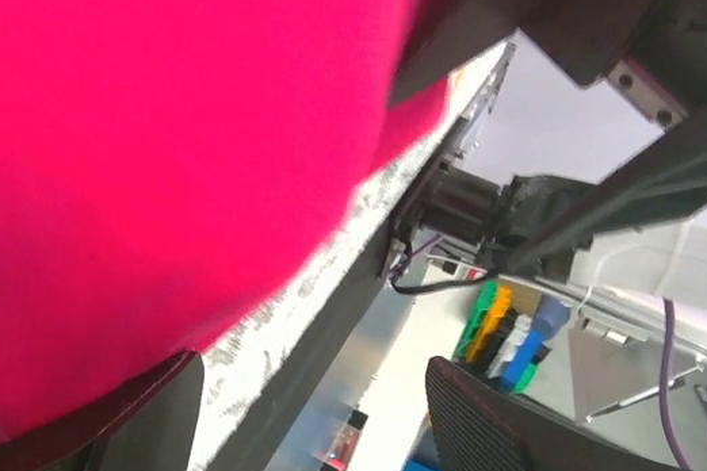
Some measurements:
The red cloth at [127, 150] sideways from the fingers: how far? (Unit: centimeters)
3.4 centimeters to the left.
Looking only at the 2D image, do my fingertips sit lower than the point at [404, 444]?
No.
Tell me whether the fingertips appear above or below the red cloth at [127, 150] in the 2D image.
Below.
